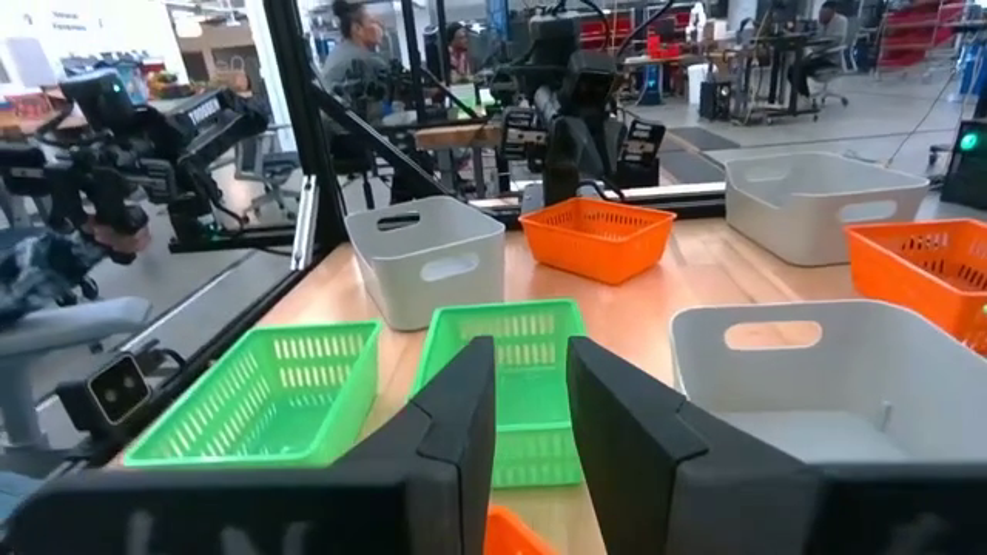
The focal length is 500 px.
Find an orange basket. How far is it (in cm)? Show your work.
Location: (597, 239)
Edges: (523, 227), (661, 252)
Size in pixels = sqrt((661 - 523)^2 + (252 - 227)^2) = 140 px
Actual size ≈ 16.4 cm
Distance from the camera = focal length * actual size / size in pixels = 500 * 16.4 / 140 = 58.6 cm
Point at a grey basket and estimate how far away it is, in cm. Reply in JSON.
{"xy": [869, 398], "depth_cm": 31.9}
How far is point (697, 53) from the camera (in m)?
4.461
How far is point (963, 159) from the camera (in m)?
2.713
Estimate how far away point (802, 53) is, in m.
4.329
